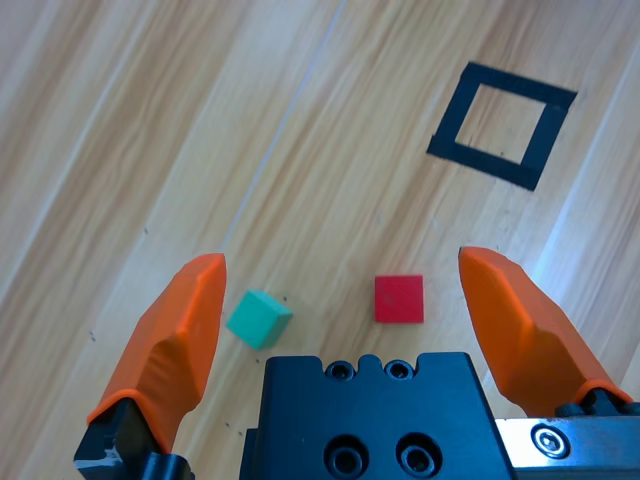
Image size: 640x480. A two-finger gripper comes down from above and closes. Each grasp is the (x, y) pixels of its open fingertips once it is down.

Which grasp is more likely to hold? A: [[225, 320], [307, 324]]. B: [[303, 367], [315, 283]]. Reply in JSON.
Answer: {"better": "A", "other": "misses"}

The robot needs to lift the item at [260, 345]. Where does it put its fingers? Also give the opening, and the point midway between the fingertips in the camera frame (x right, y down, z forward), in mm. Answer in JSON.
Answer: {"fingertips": [[242, 347], [287, 289]], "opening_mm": 72, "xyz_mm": [-53, 74, 384]}

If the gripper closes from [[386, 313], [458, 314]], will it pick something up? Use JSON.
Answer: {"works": false, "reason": "finger_hits_object"}

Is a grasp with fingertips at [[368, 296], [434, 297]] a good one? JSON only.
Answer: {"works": true}

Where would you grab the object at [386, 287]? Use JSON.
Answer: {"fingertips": [[367, 299], [436, 299]]}

